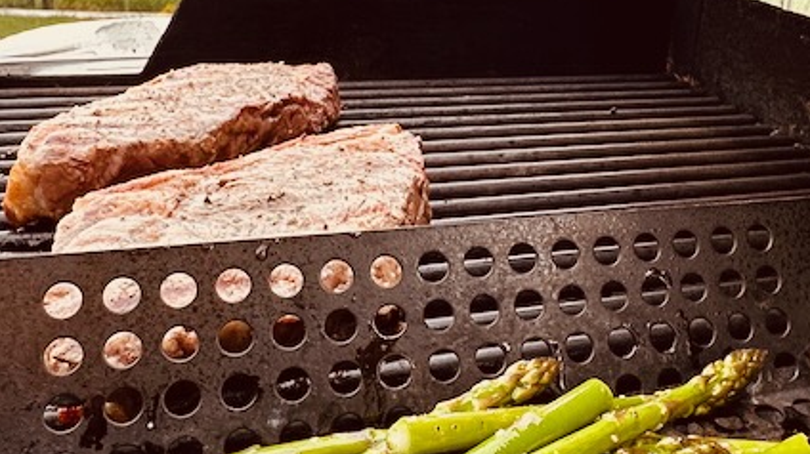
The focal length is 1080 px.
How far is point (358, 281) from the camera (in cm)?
43.4
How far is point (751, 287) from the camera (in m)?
0.466
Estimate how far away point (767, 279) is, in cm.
46.7
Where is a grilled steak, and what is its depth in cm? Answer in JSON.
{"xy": [264, 193], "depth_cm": 50.3}
